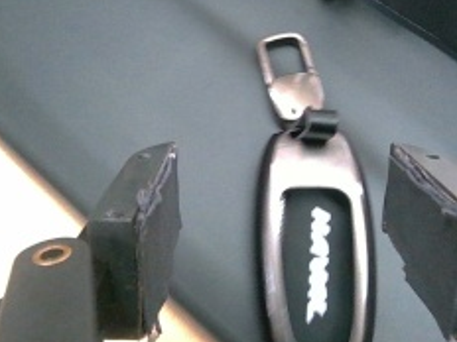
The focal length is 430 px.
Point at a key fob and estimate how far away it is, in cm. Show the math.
Position in the image: (318, 240)
Edge pixels: (262, 259), (373, 259)
Size in pixels = 373 − 262 = 111 px
Physical size ≈ 3.6 cm
Distance from the camera = focal length × physical size ÷ size in pixels = 430 × 3.6 ÷ 111 = 13.9 cm
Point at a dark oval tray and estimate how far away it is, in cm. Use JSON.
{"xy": [93, 18], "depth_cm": 19.8}
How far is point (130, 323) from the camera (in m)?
0.073
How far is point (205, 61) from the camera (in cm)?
18.9
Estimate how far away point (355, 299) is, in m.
0.133
